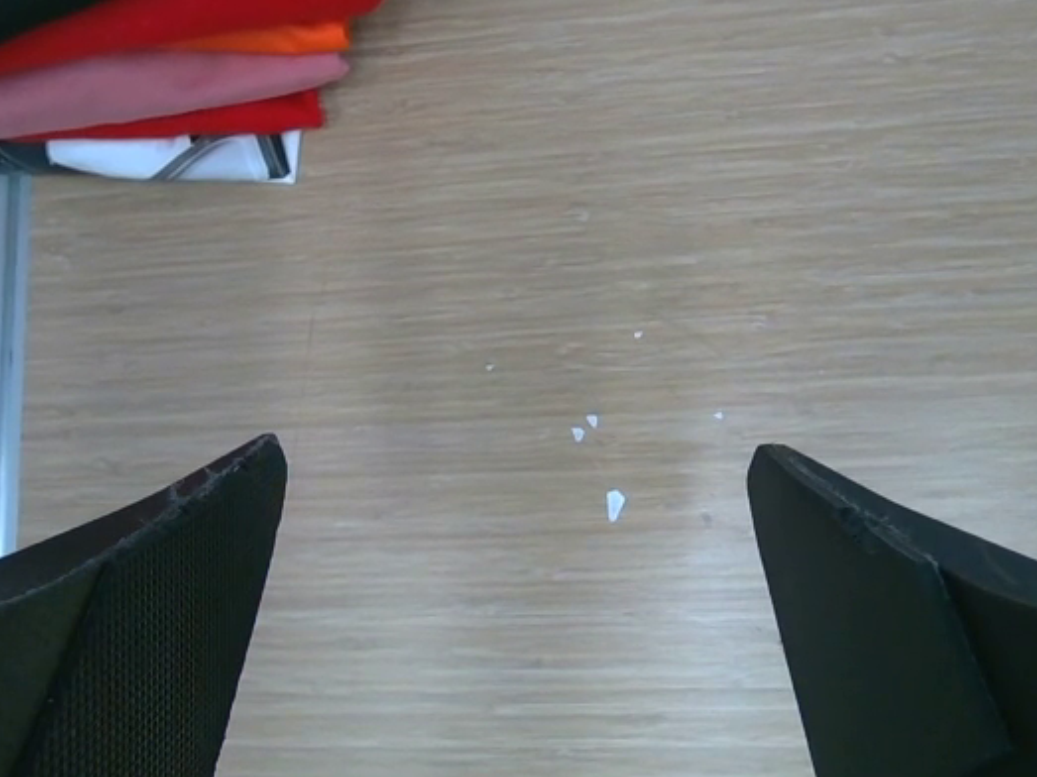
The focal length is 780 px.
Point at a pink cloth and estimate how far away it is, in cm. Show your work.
Position in the image: (117, 88)
Opposite edges: (119, 56), (128, 119)
Span in the image = √((128 − 119)² + (119 − 56)²) = 64 px
Real span ≈ 3.3 cm
Distance from the camera = focal length × real span ÷ span in the image = 780 × 3.3 ÷ 64 = 40.2 cm
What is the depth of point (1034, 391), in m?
0.386
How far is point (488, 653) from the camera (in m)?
0.405
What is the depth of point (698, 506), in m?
0.400
